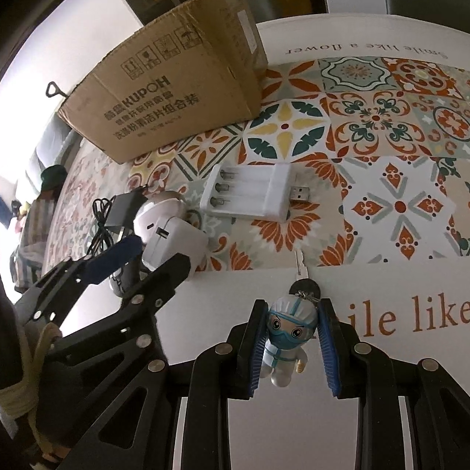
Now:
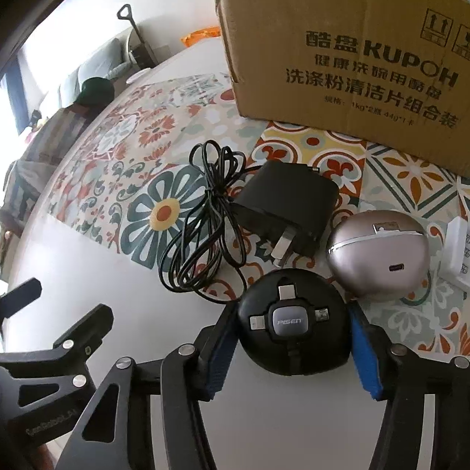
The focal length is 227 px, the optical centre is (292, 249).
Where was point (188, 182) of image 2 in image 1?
hidden
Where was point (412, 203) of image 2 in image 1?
[195, 172]
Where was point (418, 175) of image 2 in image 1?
[207, 147]
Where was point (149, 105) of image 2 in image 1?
[85, 176]
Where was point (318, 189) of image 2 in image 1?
[129, 201]
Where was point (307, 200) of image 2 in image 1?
[124, 209]
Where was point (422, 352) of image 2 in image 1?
[198, 272]
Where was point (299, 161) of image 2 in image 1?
[141, 183]
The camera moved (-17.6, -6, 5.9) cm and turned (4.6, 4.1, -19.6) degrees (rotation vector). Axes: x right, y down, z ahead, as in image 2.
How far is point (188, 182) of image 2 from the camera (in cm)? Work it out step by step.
Match in image 1: hidden, so can't triangulate
Estimated depth ≈ 16.3 cm
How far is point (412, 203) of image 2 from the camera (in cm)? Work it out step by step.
Match in image 1: (195, 172)
Lens distortion: too large to triangulate
Estimated depth ≈ 15.1 cm
